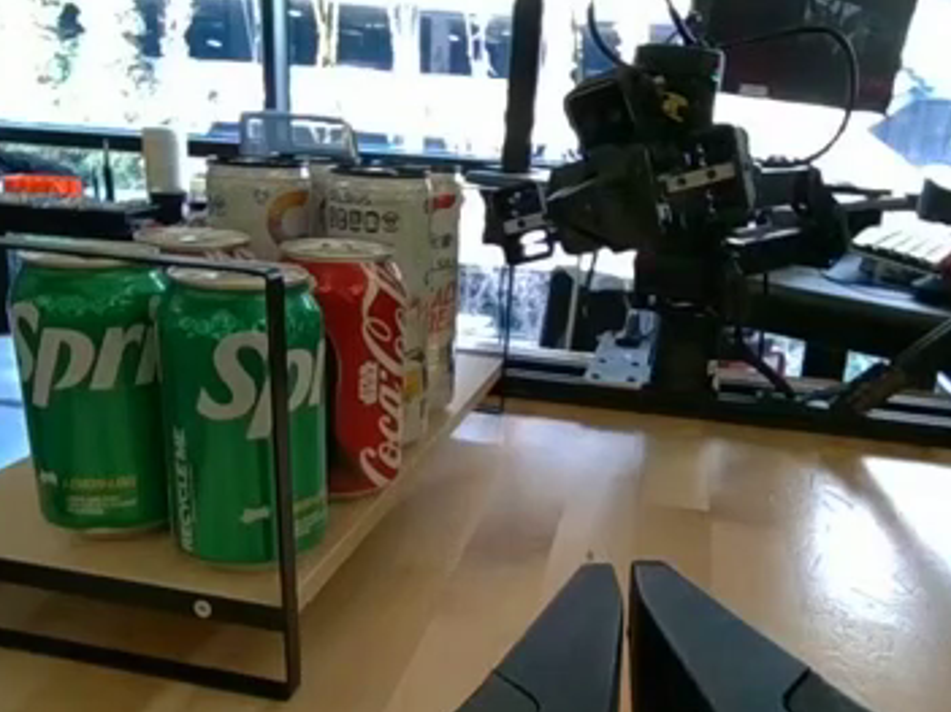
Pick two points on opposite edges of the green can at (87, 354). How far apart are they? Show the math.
Real size ≈ 11.7 cm
Opposite edges: (86, 259), (89, 532)
Apparent size = √((89 - 86)² + (532 - 259)²) = 273 px
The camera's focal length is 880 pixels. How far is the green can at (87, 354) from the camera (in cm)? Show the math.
Depth = focal length · real size / apparent size = 880 · 11.7 / 273 = 37.7 cm
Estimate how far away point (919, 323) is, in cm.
92.2
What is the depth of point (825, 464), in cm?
66.6
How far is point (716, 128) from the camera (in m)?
0.546
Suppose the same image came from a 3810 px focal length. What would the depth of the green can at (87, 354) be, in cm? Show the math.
Depth = focal length · real size / apparent size = 3810 · 11.7 / 273 = 163.3 cm
